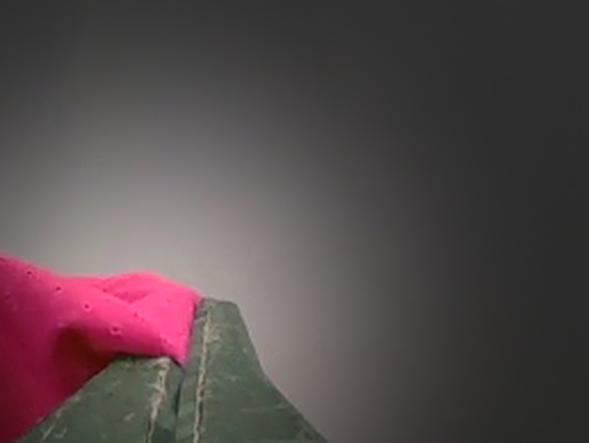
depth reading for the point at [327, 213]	79 cm
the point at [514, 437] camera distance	77 cm
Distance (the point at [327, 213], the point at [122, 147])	21 cm
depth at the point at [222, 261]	82 cm
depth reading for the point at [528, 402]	77 cm
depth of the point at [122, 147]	84 cm
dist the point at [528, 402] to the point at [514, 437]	3 cm
